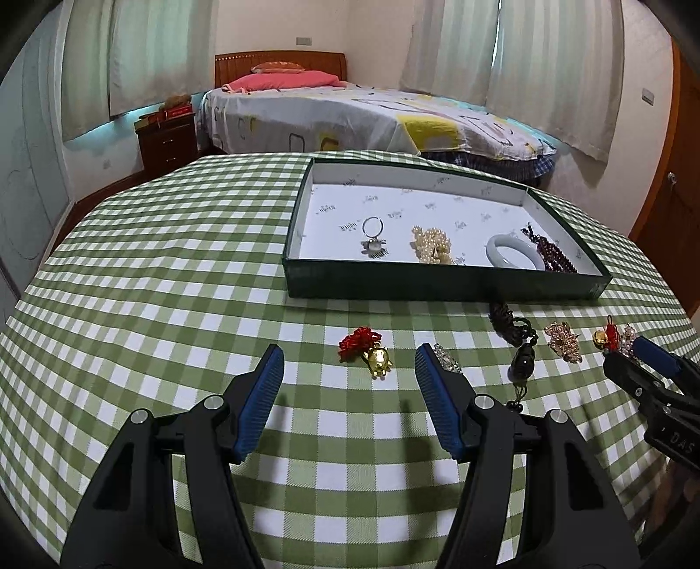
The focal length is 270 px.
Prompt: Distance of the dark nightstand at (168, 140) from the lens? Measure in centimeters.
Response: 140.4

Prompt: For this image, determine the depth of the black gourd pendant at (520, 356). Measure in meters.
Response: 0.145

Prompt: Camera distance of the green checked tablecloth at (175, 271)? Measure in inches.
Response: 7.8

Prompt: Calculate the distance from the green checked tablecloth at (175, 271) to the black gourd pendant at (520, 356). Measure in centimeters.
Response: 27.3

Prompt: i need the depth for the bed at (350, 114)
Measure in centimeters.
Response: 57.1

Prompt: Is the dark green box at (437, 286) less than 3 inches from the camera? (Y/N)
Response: N

